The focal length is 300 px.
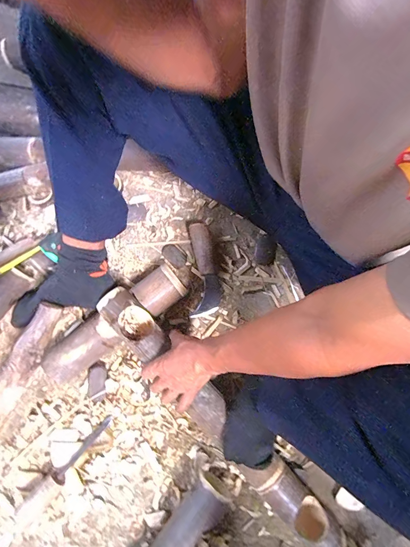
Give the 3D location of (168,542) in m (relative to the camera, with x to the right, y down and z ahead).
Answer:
(-0.060, 0.437, 0.479)

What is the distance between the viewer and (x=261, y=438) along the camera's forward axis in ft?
1.695

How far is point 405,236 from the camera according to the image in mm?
205

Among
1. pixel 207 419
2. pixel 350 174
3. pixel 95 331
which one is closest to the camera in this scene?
pixel 350 174

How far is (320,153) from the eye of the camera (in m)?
0.246

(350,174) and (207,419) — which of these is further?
(207,419)

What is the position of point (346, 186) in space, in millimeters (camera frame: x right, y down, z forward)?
(115, -71, 240)

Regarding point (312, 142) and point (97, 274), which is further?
point (97, 274)

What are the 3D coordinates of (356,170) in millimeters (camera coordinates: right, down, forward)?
(111, -75, 217)

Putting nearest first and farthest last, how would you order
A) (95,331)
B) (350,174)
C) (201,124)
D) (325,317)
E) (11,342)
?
(350,174) → (325,317) → (201,124) → (95,331) → (11,342)

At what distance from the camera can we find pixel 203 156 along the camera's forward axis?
0.453m

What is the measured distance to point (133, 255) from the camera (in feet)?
2.204

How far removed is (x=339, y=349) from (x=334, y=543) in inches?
18.31

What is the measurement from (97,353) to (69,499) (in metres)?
0.263

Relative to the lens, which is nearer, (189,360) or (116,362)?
(189,360)

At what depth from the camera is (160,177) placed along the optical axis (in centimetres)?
71.8

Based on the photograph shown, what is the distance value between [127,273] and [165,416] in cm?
31.0

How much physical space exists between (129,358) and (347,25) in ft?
1.935

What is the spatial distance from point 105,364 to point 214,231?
0.371 m

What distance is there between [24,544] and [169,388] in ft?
1.269

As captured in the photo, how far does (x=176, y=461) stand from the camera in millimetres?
572

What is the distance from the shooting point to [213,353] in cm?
42.9

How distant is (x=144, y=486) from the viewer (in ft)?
1.829
